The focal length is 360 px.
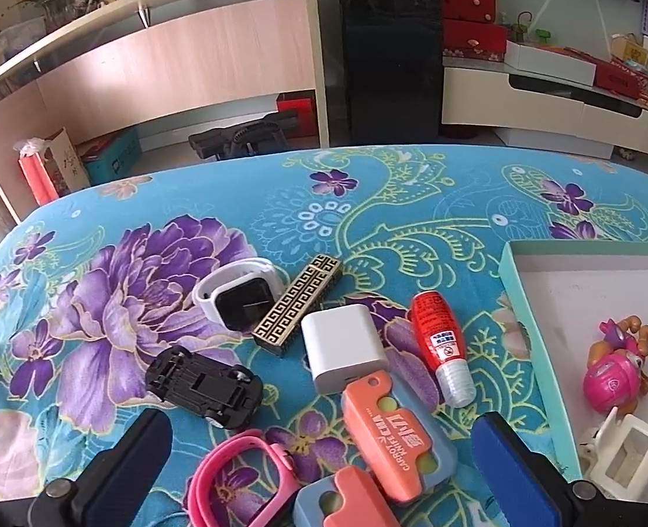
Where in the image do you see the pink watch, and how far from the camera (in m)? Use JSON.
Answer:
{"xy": [239, 491], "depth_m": 0.153}

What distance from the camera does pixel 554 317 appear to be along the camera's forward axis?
21.5 centimetres

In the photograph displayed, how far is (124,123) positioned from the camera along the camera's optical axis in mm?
1300

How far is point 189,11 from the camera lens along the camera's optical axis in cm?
116.1

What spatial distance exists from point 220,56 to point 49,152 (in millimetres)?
722

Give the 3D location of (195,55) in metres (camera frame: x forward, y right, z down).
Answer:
(1.148, -0.480, -0.807)

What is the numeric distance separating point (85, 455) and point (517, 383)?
274 mm

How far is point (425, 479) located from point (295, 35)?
137.6 centimetres

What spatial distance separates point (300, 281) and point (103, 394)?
6.26 inches

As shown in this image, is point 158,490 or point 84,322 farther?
point 84,322

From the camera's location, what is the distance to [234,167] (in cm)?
39.3

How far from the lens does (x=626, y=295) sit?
0.720ft

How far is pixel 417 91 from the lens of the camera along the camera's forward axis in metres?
1.129

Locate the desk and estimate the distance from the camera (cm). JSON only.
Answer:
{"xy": [195, 222], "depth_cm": 32.3}

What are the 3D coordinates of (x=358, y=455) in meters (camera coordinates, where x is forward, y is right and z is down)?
(0.168, 0.019, 0.100)

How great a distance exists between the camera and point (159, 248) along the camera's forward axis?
11.88 inches

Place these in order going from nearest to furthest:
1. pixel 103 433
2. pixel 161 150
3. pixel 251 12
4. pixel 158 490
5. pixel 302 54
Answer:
pixel 158 490 → pixel 103 433 → pixel 251 12 → pixel 302 54 → pixel 161 150

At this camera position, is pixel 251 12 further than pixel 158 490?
Yes

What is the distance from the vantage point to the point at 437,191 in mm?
323
